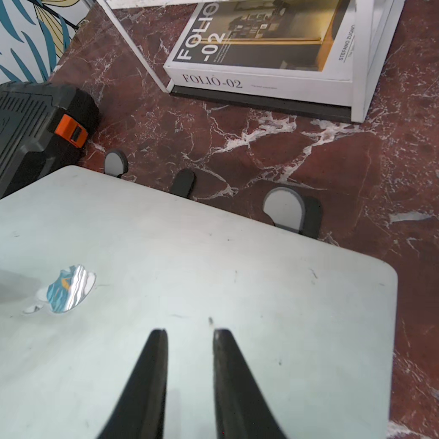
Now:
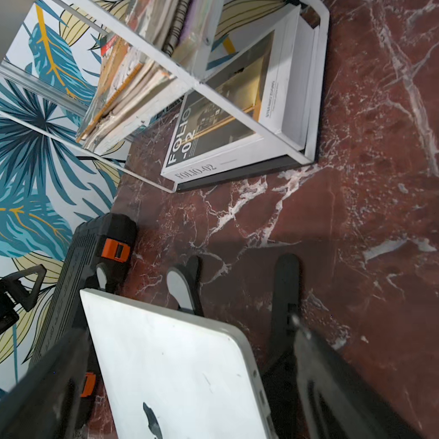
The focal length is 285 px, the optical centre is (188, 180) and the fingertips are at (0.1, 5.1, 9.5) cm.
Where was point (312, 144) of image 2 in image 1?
[364, 106]
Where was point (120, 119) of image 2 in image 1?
out of view
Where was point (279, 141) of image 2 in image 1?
[347, 91]
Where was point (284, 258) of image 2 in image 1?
[308, 199]
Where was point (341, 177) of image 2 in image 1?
[382, 146]
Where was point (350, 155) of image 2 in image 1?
[396, 129]
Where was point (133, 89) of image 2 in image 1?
out of view
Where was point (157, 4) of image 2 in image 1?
out of view
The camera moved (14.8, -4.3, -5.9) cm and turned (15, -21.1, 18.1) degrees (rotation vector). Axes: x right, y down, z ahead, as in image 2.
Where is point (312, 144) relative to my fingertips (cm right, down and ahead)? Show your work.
Same point in image 1: (364, 106)
Lens distortion: small
With the camera's turn undone = (364, 106) rotated by (-15, 21.1, -18.1) degrees = (503, 86)
Parallax in x = 503 - 312 = 191 px
Pixels from centre = 503 - 188 = 315 px
Depth = (focal length × move right - pixels from centre × move ahead) / parallax = (285 × 14.8 - 315 × (-5.9)) / 191 = (4218 - (-1858.5)) / 191 = 6076.5 / 191 = 31.8 cm
Right of the camera ≈ 13.8 cm
Down from the camera ≈ -3.7 cm
From the fingertips = (right, down, depth) - fingertips = (13.8, -3.7, 31.8) - (0.1, 5.1, 9.5) = (13.7, -8.8, 22.3) cm
If I closed now, would that point be between the fingertips? no
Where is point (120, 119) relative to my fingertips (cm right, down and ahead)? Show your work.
Same point in image 1: out of view, so can't triangulate
Depth by eye ≈ 32.3 cm
Right of the camera ≈ -7.7 cm
Down from the camera ≈ -6.5 cm
From the fingertips = (right, down, depth) - fingertips = (-7.7, -6.5, 32.3) - (0.1, 5.1, 9.5) = (-7.8, -11.6, 22.8) cm
If I closed now, would that point be between the fingertips? no
